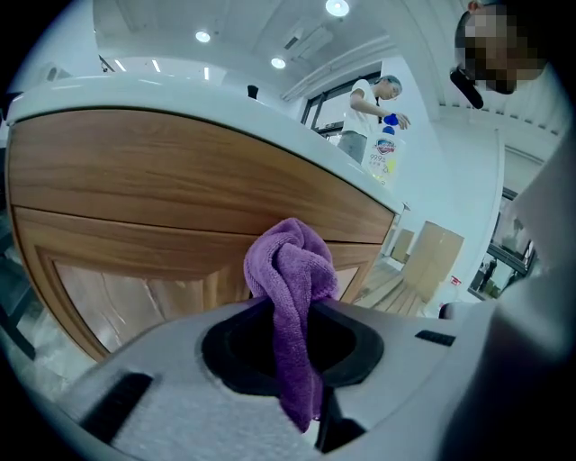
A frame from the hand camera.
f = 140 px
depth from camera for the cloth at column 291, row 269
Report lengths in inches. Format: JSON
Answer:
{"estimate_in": 3.5}
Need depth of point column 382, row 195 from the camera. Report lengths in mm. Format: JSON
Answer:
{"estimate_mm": 180}
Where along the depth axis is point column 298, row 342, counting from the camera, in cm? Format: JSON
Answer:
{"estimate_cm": 7.8}
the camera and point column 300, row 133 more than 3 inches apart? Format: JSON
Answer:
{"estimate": true}
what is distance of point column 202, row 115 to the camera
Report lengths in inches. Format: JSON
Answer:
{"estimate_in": 2.4}
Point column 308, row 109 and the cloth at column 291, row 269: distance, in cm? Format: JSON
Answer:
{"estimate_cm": 645.3}
